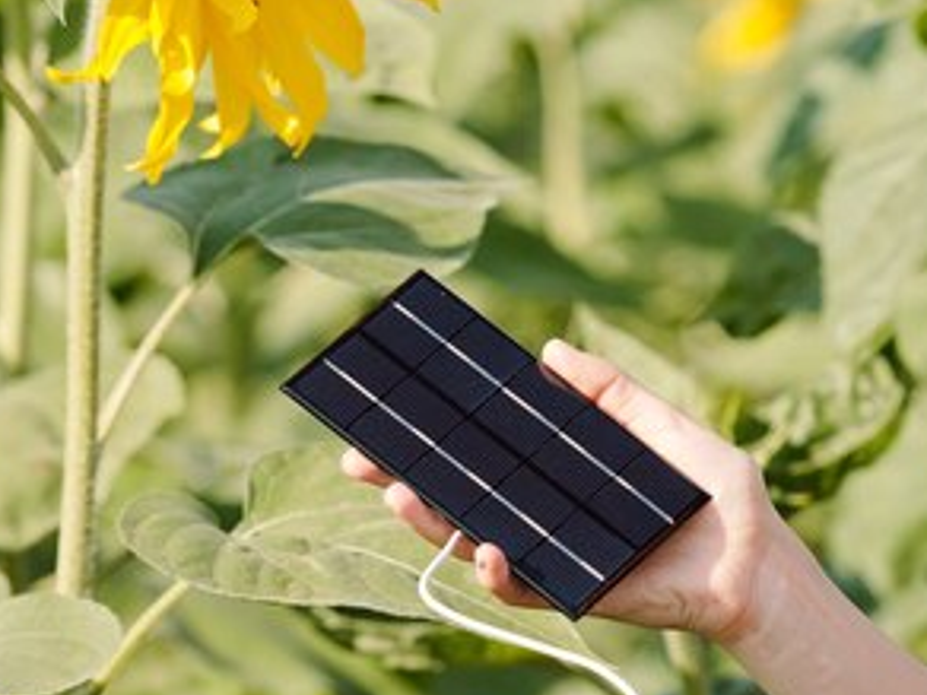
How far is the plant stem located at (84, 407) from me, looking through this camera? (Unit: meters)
1.64
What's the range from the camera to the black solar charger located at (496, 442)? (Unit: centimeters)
150
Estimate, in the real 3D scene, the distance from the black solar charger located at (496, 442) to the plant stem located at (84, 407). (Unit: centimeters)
19
